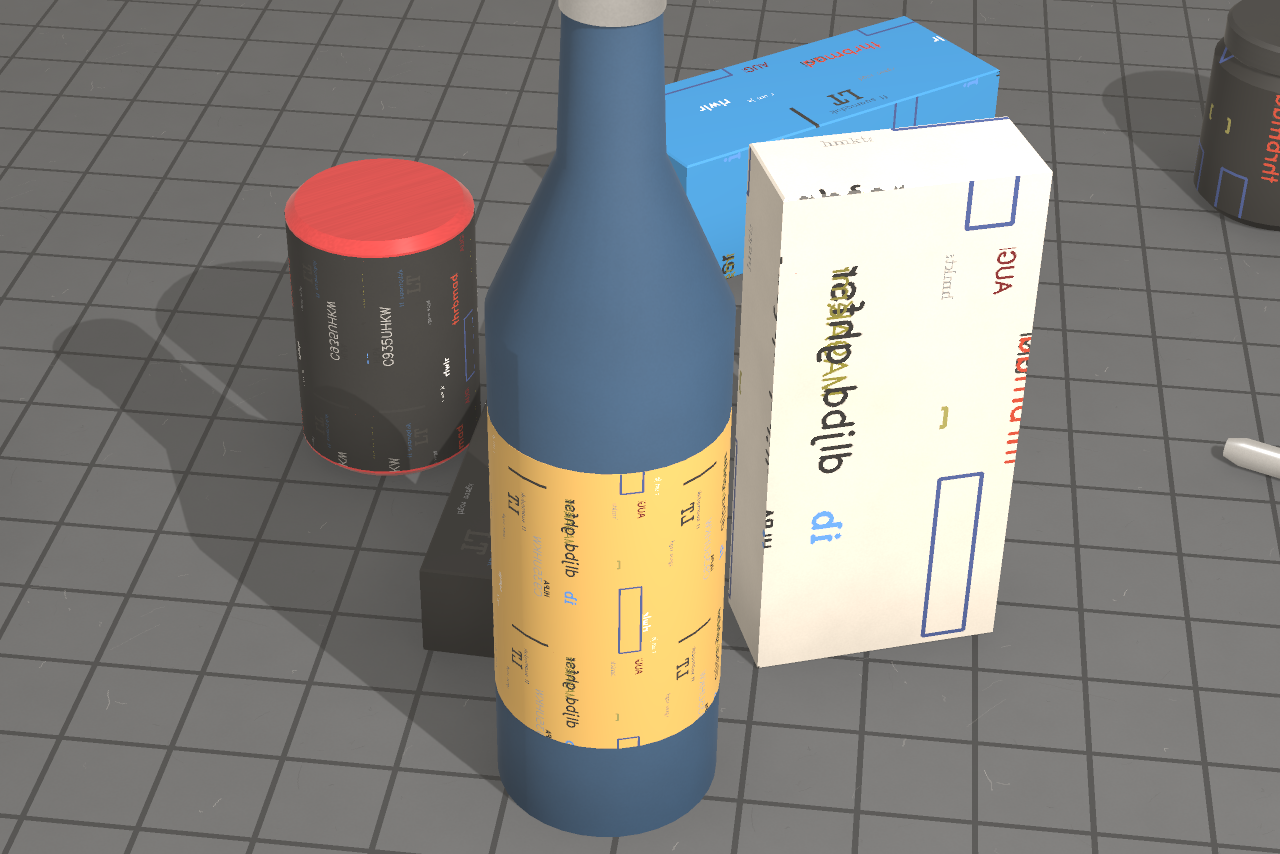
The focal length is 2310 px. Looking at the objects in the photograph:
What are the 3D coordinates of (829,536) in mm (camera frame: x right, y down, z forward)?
(67, 39, 817)

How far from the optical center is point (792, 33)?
1.288m

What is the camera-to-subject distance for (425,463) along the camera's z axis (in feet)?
3.071

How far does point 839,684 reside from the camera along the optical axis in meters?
0.838

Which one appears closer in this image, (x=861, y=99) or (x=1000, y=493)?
(x=1000, y=493)

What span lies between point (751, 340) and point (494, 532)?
0.122 m

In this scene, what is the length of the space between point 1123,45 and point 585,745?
26.75 inches

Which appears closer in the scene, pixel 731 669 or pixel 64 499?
pixel 731 669

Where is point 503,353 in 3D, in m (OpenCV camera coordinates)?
(-0.040, -0.022, 0.683)

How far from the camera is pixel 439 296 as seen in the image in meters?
0.897

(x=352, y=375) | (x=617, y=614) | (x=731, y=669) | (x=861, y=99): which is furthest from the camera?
(x=861, y=99)

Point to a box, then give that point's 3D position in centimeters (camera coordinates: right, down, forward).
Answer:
[881,383], at (8.2, -1.5, 78.4)

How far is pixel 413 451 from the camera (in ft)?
3.053

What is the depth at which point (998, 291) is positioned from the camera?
30.46 inches

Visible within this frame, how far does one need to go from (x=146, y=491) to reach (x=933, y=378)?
0.333 m

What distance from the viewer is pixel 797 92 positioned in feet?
3.546

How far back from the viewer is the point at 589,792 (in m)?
0.762

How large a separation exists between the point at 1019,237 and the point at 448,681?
25.9 cm
